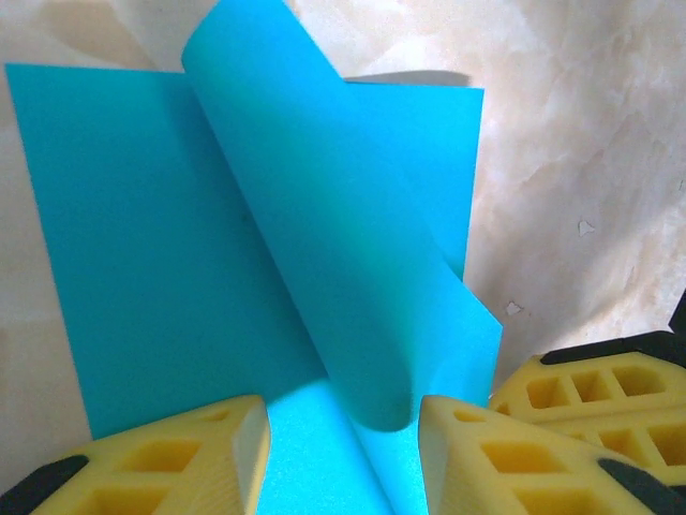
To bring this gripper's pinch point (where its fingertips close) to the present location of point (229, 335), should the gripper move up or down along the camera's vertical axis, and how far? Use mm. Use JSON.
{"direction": "up", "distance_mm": 20}

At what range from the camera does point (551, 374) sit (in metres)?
0.128

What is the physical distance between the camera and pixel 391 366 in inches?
3.69

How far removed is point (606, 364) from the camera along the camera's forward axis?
0.124 m

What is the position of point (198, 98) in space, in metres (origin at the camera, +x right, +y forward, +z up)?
(-0.022, 0.067, 0.026)

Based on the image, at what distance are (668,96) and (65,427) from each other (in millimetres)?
252

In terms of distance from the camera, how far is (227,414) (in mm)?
81

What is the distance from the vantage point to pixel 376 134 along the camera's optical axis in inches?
3.64

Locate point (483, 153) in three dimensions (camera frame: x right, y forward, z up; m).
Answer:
(0.042, 0.119, 0.030)

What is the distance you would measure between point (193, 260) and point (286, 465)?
5.7 centimetres

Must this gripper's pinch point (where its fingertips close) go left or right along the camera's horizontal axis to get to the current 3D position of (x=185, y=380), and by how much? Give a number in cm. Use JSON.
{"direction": "left", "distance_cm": 2.9}

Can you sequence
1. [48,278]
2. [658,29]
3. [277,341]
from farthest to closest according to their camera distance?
[658,29]
[277,341]
[48,278]

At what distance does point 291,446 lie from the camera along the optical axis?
101mm

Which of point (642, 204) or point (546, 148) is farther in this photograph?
point (642, 204)

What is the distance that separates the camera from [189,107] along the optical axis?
69 millimetres

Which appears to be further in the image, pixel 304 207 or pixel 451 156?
pixel 451 156

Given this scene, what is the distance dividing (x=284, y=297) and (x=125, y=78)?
4.9 centimetres

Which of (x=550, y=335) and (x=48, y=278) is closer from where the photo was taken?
(x=48, y=278)

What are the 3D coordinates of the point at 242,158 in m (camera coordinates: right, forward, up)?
(-0.015, 0.070, 0.017)

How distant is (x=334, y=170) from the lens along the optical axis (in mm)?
75

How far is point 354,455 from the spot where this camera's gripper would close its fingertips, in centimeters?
2.8

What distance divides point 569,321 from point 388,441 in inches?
4.86

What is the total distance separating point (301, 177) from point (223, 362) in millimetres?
40

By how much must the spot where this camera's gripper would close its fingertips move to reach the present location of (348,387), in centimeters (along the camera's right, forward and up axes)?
(0.2, 0.1, 0.6)

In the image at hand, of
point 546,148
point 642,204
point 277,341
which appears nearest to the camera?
point 277,341

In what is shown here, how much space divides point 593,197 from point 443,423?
0.447ft

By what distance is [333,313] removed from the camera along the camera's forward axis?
85mm
